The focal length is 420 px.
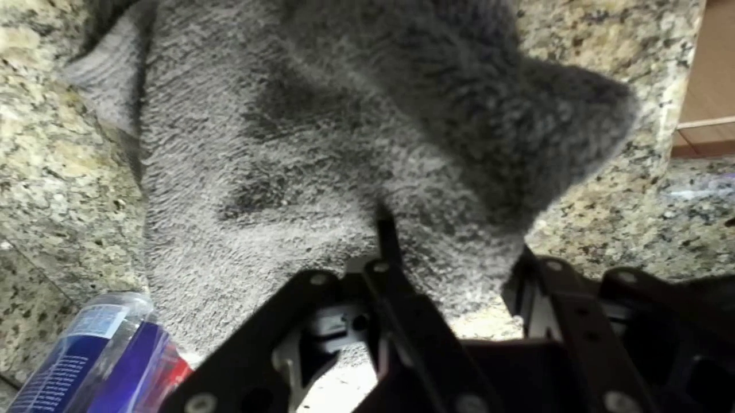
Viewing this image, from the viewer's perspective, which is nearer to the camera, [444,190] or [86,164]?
[444,190]

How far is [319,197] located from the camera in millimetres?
175

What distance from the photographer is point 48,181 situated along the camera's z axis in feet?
0.968

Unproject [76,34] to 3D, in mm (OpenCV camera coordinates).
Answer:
(-155, -91, 222)

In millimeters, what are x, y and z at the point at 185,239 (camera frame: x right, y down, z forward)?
(-93, 16, 213)

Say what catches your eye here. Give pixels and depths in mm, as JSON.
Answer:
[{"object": "grey towel", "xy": [275, 149], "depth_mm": 174}]

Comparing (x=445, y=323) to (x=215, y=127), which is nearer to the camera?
(x=445, y=323)

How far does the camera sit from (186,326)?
25.5cm

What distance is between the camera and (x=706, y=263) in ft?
0.887

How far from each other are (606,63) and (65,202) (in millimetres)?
357

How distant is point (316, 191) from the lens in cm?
17.4

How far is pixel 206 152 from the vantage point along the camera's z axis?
0.184 metres

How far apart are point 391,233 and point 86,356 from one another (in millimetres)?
293

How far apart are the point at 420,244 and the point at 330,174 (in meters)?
0.046

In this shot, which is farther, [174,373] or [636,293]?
[174,373]

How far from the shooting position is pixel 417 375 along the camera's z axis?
7.8 centimetres

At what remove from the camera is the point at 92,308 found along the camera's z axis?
0.352 metres

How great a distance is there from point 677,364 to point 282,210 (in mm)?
143
